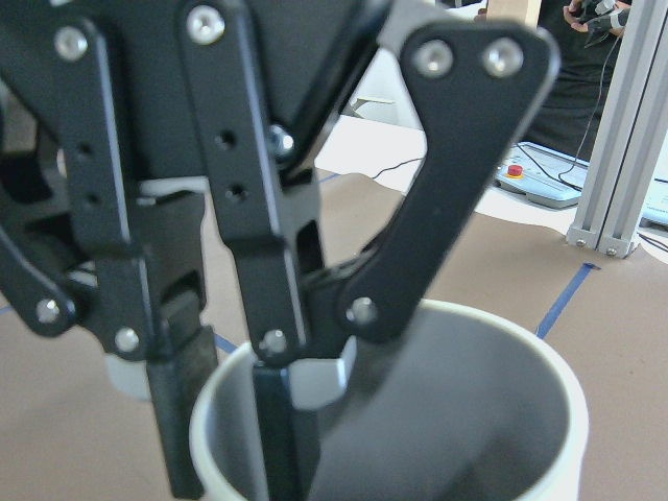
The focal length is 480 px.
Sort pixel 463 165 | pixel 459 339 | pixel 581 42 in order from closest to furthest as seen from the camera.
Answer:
pixel 463 165 < pixel 459 339 < pixel 581 42

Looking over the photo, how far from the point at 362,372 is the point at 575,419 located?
0.066 metres

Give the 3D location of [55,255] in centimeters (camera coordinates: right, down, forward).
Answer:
(-6.3, 0.1, 10.8)

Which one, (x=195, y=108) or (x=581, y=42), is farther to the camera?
(x=581, y=42)

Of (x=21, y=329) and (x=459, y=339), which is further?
(x=21, y=329)

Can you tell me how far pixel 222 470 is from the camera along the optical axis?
10.7 centimetres

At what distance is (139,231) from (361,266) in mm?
44

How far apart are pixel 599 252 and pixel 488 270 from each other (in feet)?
0.444

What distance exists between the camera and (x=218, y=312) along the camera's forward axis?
45.4 centimetres

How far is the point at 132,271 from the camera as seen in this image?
97 mm

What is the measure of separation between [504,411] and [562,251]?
47.7 cm

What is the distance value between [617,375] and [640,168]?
0.225 meters

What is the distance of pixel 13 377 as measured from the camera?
1.232ft

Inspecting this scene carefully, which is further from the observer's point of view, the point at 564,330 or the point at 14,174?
the point at 564,330

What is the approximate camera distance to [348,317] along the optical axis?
3.56 inches

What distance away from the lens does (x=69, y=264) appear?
0.109 m

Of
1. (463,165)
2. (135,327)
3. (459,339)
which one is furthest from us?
(459,339)

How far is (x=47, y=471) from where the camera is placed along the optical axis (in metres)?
0.303

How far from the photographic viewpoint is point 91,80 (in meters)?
0.082

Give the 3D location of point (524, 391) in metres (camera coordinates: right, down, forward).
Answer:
(0.049, 0.037, 0.126)

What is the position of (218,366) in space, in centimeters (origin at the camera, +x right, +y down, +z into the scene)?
(-3.0, 3.1, 12.5)

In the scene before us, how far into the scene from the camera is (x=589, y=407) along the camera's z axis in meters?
0.355

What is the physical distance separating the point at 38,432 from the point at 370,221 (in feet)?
1.395
